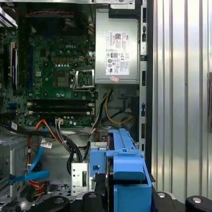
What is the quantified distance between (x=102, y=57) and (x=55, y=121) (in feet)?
0.696

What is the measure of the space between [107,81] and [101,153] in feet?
0.412

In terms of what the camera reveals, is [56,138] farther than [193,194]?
No

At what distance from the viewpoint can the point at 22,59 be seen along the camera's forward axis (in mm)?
446

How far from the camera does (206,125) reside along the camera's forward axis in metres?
0.511

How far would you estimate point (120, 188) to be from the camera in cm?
11.1

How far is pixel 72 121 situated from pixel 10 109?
0.516 ft

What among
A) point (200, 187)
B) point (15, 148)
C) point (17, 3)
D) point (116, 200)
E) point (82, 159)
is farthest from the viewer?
point (200, 187)

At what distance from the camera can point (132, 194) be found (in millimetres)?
110

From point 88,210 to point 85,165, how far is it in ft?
0.858

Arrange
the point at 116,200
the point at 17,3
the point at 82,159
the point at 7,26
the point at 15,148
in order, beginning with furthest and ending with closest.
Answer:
1. the point at 7,26
2. the point at 82,159
3. the point at 15,148
4. the point at 17,3
5. the point at 116,200

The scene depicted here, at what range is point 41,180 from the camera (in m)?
0.419

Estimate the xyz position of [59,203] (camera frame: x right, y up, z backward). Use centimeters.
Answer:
(-2.5, -5.2, -10.5)

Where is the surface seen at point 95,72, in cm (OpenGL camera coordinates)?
(-1.8, 6.0, -35.2)

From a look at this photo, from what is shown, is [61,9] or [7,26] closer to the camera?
[61,9]

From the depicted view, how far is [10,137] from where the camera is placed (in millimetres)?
428

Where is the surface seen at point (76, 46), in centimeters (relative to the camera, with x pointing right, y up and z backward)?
(-7.5, 15.0, -49.4)

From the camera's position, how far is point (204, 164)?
0.512 metres

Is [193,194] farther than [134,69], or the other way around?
[193,194]

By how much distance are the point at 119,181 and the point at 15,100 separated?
1.479 ft

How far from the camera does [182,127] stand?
1.683ft

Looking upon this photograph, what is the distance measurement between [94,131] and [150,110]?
18.6cm

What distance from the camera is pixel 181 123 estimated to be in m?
0.513
